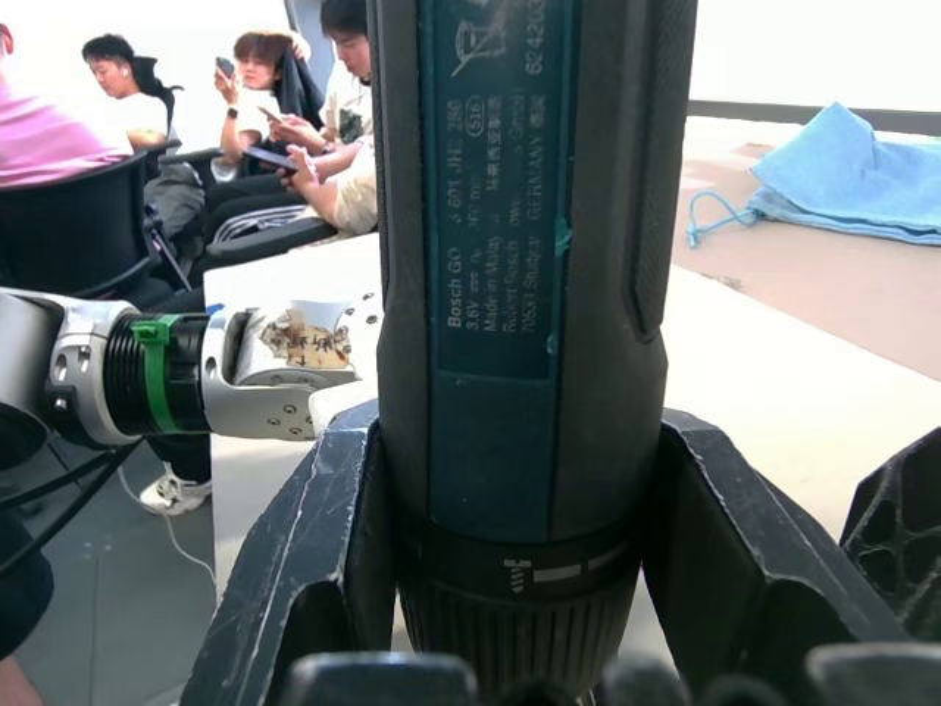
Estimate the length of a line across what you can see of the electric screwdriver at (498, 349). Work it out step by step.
Physical size ≈ 3.3 cm
Edge pixels: (378, 349), (663, 349)
Size in the image = 663 - 378 = 285 px
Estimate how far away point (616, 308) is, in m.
0.061
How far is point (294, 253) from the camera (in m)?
0.665
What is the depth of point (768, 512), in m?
0.061
